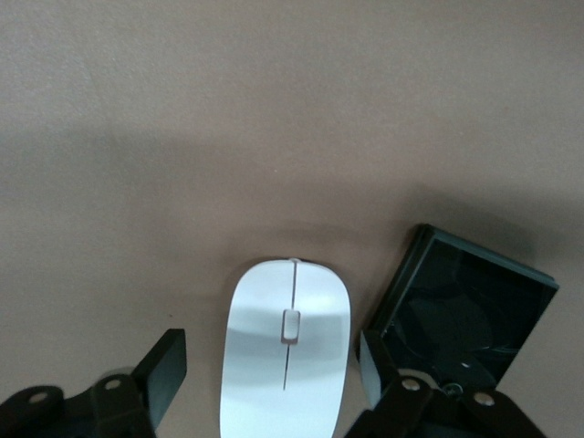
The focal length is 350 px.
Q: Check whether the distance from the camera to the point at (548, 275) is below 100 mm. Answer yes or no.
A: No.
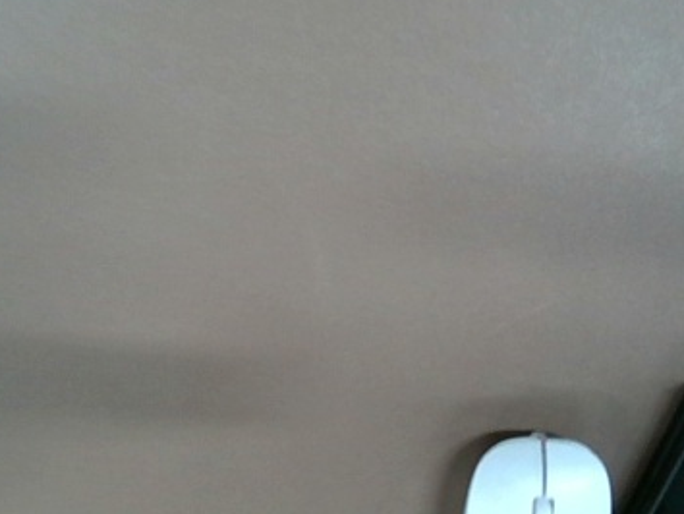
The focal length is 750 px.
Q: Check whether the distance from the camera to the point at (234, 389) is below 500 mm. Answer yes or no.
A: Yes.
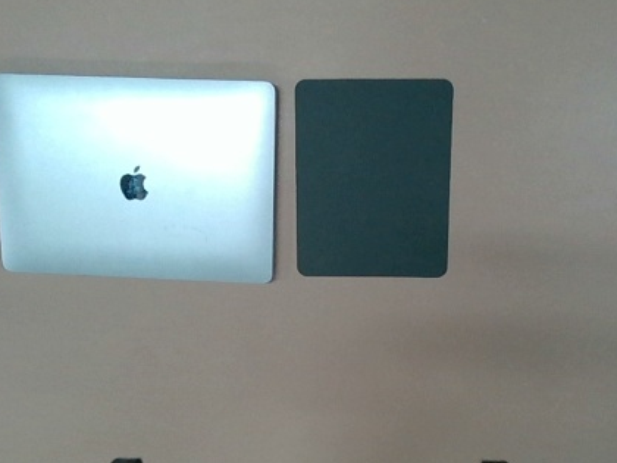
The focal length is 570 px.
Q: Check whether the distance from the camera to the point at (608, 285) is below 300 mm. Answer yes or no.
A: No.
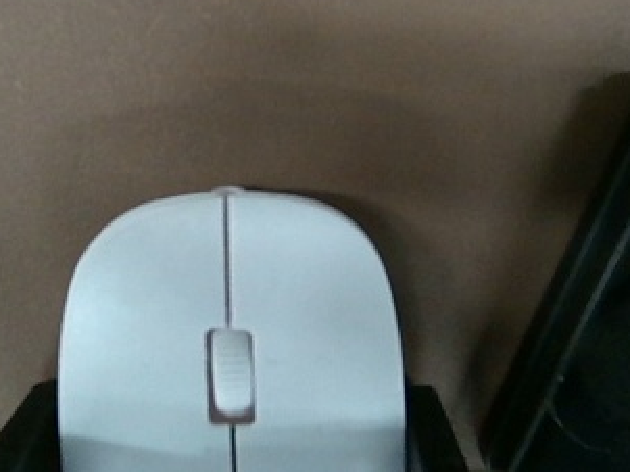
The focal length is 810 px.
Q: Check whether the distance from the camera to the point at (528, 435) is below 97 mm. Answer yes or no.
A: No.
